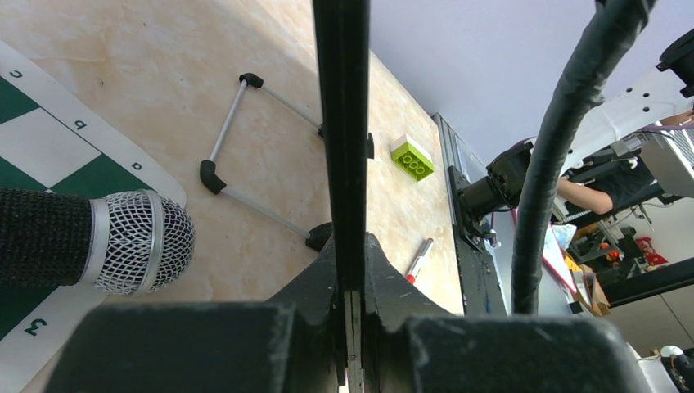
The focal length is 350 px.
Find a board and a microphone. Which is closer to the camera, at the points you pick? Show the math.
Board: at (65, 153), depth ≈ 19.1 cm
Microphone: at (114, 241), depth ≈ 14.7 cm
Comparison: 14.7 < 19.1
Answer: microphone
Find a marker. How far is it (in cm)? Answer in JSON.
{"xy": [425, 249], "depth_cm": 44.3}
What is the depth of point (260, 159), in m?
0.310
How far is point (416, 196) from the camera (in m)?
0.524
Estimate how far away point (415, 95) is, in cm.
85.0
